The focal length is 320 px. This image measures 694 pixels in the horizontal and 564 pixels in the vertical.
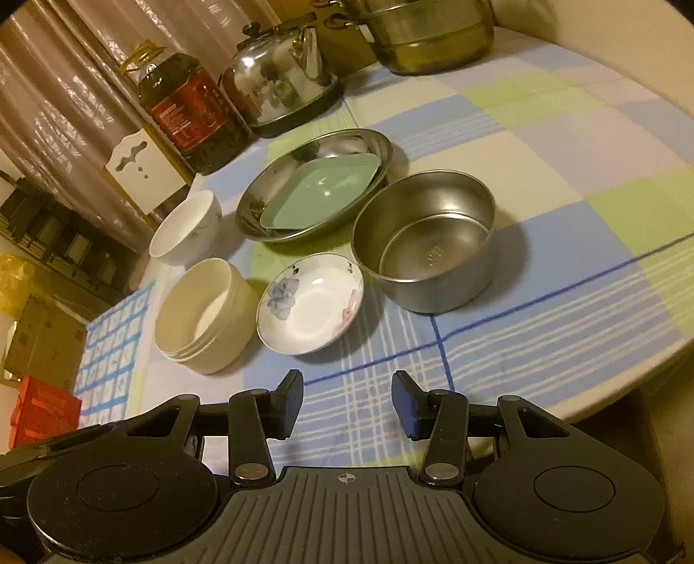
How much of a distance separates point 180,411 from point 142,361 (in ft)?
1.255

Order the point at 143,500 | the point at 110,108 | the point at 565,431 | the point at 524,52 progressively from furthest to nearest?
the point at 110,108, the point at 524,52, the point at 565,431, the point at 143,500

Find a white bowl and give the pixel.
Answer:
[187, 229]

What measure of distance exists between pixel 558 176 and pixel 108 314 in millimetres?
1660

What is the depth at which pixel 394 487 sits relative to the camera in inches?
2.07

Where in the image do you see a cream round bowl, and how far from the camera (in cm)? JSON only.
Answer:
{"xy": [203, 314], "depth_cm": 36.1}

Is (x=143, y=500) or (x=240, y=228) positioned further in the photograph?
(x=240, y=228)

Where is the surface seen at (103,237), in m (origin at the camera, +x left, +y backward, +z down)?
(1.761, -1.835, -0.455)

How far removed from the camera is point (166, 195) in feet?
4.557

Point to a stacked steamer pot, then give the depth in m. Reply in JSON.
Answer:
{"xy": [425, 34], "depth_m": 0.404}

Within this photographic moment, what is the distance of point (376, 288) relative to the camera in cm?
27.9

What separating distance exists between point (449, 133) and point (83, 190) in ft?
7.323

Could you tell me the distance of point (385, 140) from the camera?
0.356m

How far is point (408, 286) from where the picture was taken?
0.208 meters

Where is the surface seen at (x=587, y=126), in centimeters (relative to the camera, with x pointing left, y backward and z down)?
(-28.4, -26.1, -20.4)

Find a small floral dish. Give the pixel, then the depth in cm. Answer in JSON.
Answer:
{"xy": [310, 301], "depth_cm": 30.0}

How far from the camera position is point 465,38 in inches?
15.73

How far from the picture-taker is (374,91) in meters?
0.532

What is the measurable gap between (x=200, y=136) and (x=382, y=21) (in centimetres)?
42.5

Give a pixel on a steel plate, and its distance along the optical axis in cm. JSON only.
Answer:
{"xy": [277, 191], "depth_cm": 43.0}

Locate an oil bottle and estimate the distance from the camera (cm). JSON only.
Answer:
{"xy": [190, 113], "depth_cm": 52.2}

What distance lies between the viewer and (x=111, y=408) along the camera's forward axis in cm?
84.4

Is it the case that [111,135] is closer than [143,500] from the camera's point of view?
No
